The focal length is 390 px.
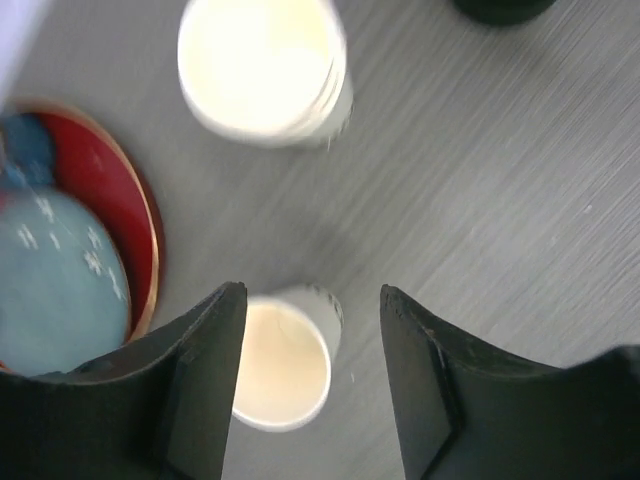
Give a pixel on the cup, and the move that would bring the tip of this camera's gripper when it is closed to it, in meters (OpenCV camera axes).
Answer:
(286,365), offset (-0.026, 0.087, 0.186)

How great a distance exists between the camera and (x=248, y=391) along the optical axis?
0.284 meters

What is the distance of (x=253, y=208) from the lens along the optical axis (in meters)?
0.367

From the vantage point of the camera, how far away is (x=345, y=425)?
364 millimetres

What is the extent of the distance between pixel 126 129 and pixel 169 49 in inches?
3.53

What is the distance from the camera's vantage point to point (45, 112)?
15.64 inches

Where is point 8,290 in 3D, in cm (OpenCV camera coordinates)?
(-34.3, 5.3, 42.6)

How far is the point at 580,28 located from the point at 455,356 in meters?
0.322

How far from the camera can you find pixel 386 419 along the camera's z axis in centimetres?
35.3

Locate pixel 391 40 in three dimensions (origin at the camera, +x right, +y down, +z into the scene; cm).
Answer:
(5.8, -16.6, 32.2)

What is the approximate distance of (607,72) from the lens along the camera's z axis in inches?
11.25

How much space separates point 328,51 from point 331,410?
0.996ft

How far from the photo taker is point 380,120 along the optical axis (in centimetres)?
33.0

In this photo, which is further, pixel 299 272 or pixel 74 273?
pixel 74 273

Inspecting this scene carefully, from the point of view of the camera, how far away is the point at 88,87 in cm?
40.0

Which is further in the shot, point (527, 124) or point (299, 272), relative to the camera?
point (299, 272)

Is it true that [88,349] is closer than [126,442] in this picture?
No

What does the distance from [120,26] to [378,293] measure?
1.184 ft
